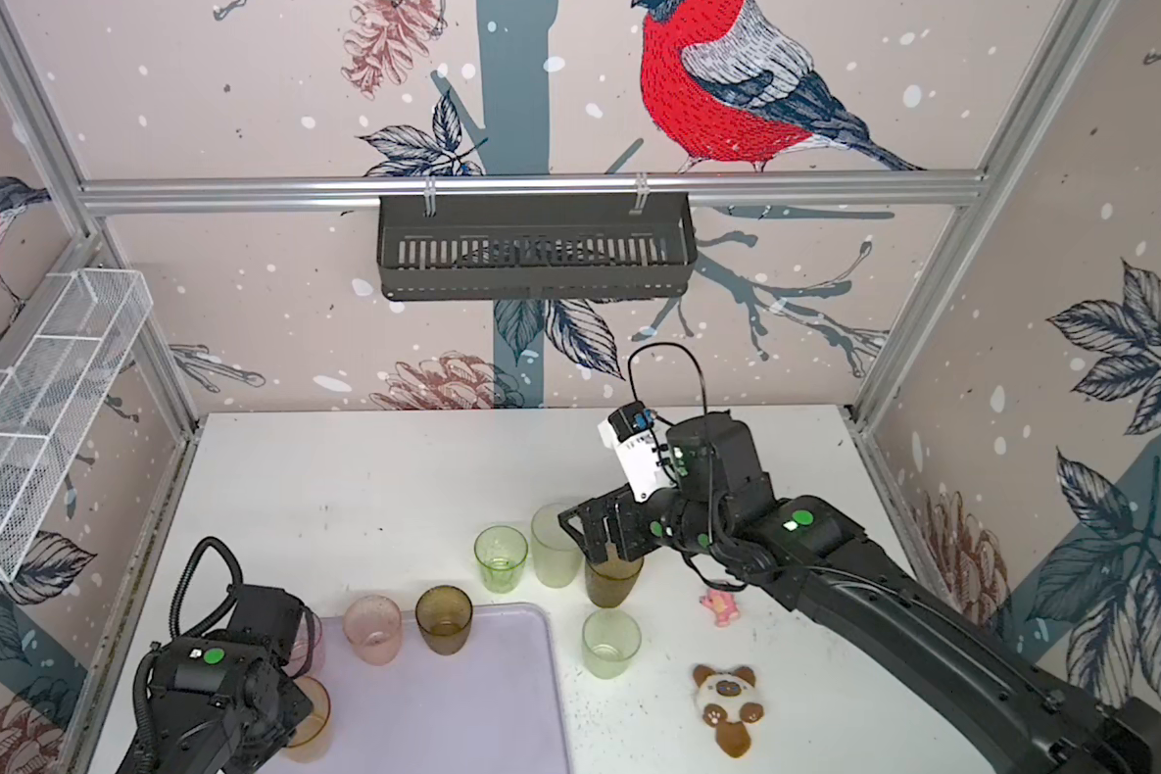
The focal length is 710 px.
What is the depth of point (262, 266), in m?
1.058
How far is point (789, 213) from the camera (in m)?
0.997
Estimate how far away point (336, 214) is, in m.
0.987
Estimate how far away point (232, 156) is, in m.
0.914
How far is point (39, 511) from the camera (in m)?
0.719
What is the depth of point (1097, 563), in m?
0.777
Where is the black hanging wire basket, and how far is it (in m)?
(430, 246), 0.953 m
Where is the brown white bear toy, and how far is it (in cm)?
(730, 701), 87.6 cm
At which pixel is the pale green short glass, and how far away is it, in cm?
(609, 638), 94.1 cm
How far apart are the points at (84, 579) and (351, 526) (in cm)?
36.9
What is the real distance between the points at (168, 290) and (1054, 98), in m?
1.187
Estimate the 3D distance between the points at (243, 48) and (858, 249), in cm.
87.1
